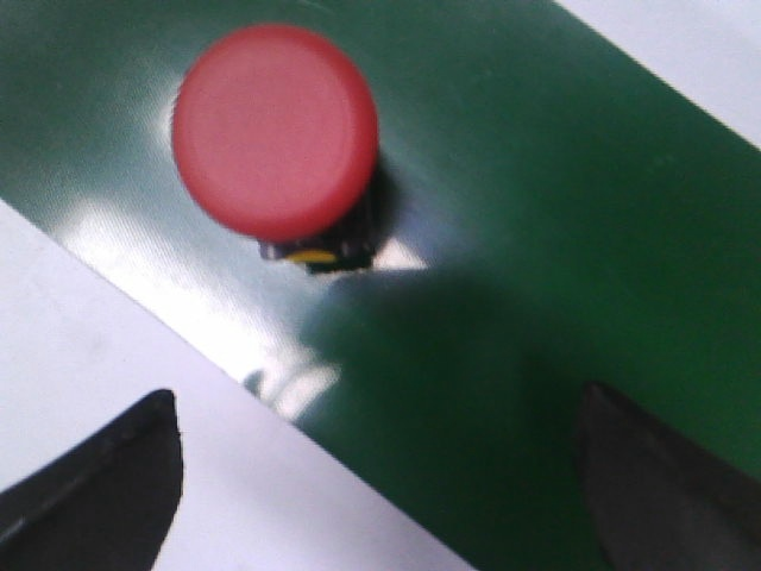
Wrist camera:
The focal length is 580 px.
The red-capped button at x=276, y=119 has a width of 1.4 inches.
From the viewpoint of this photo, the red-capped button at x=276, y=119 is 3.8 inches away.
